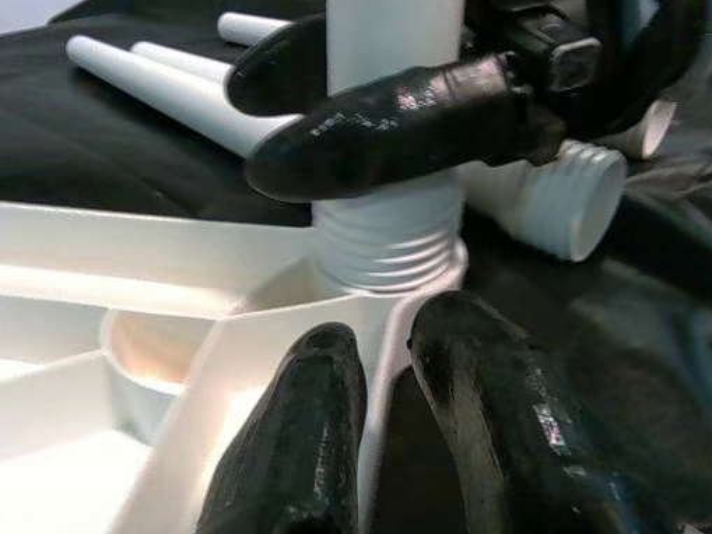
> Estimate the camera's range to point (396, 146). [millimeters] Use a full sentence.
Point (396, 146) has a depth from the camera of 133 millimeters.
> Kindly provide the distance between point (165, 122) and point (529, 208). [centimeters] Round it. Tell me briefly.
Straight-line distance, point (165, 122) to point (529, 208): 18 centimeters.
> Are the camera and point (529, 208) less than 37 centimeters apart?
Yep.
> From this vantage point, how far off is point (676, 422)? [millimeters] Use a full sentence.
In camera coordinates, point (676, 422) has a depth of 149 millimeters.
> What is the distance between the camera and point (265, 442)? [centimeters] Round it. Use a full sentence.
The camera is separated from point (265, 442) by 7 centimeters.
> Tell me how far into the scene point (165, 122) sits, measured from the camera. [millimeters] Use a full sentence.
The depth of point (165, 122) is 280 millimeters.
